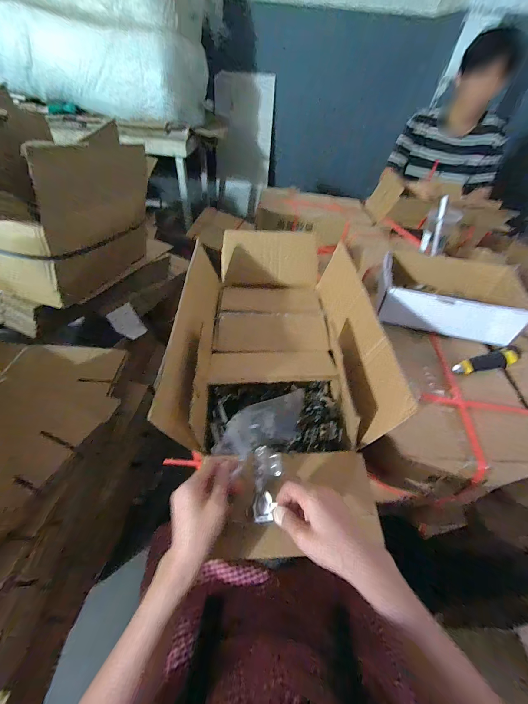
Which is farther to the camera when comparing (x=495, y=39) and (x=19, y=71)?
(x=19, y=71)

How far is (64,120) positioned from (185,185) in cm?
79.3

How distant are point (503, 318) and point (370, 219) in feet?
2.63

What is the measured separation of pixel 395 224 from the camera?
1.13m

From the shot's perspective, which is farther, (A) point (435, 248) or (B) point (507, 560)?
(A) point (435, 248)

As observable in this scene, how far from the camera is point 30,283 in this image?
648mm

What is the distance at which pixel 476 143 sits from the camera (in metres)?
1.34

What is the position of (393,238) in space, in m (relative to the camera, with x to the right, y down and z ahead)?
(0.514, -0.448, 1.092)

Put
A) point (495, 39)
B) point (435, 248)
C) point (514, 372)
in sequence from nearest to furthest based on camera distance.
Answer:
1. point (514, 372)
2. point (435, 248)
3. point (495, 39)

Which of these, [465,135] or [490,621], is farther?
[465,135]

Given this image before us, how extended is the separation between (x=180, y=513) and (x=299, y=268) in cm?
66.3

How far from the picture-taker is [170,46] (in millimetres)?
1735

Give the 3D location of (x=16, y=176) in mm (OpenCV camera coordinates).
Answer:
(-612, -433, 681)

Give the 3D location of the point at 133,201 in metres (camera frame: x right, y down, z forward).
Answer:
(-0.405, -0.468, 0.854)

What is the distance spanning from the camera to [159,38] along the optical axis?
167.6cm

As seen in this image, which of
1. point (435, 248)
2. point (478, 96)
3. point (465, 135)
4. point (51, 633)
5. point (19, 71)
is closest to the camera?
point (51, 633)

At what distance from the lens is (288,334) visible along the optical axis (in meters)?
0.67

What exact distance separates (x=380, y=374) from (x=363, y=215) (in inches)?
41.10

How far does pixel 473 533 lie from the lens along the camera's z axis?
72.5 centimetres

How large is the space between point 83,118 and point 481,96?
7.316ft

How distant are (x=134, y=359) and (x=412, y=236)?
1128mm

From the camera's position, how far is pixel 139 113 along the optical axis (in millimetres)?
1786

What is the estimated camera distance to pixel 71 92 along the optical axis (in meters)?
1.72
